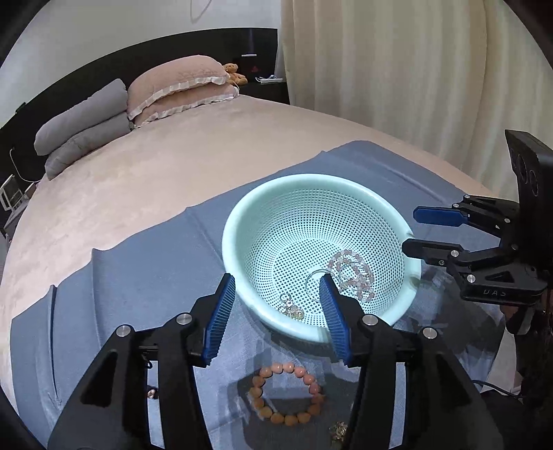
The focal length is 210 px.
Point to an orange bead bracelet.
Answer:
[287, 395]

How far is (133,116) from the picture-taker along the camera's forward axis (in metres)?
0.870

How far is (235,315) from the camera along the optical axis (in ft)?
0.711

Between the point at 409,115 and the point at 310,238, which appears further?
the point at 409,115

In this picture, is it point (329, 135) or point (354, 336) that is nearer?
point (354, 336)

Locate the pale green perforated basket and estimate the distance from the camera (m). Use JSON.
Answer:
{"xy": [242, 222], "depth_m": 0.221}

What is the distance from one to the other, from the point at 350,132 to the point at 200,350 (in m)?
0.708

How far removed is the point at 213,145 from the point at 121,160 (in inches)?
13.92

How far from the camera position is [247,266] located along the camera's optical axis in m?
0.223

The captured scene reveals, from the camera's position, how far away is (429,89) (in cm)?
66.7

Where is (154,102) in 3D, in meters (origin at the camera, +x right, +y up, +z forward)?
(-0.681, 0.689, 0.912)

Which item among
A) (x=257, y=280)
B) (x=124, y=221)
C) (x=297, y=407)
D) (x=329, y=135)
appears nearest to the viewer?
(x=297, y=407)

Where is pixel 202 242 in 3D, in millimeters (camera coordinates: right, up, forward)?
(-104, -23, 290)

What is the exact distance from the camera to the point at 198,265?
10.31 inches

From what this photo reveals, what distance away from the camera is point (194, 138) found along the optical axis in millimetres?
614

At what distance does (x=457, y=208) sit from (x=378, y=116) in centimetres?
112.0

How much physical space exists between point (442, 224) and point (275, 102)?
40.66 inches

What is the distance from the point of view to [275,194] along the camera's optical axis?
0.257 m

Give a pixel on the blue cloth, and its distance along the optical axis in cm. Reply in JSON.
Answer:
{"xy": [138, 277], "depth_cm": 24.1}

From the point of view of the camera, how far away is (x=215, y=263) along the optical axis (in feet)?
0.868
